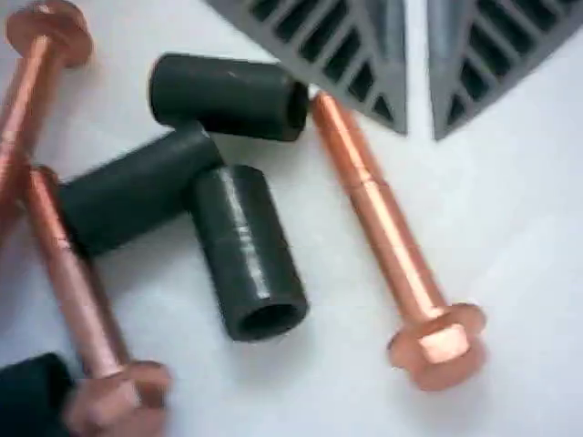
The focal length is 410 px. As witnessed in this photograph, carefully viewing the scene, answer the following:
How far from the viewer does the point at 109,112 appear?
0.600 ft

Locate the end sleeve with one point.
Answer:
(229,96)

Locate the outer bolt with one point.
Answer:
[387,237]
